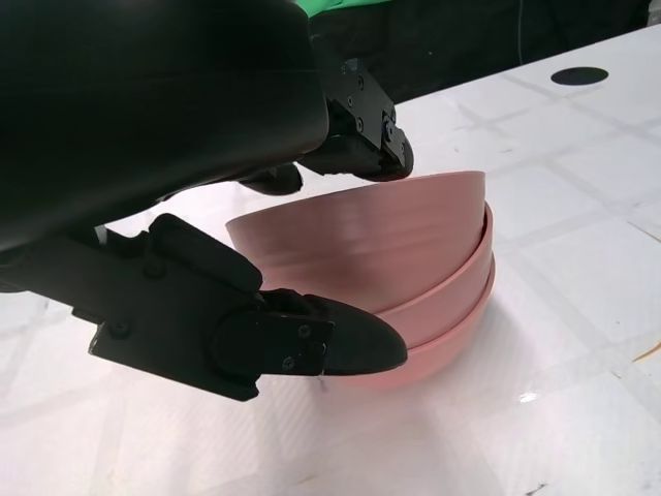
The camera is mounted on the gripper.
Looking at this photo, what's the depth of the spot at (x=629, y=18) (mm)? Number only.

728

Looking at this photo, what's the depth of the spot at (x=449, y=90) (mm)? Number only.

529

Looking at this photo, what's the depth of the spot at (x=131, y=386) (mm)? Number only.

258

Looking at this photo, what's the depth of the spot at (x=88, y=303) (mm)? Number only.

80

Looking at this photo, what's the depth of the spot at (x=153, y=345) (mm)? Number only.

88

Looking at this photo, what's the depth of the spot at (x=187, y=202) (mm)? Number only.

436

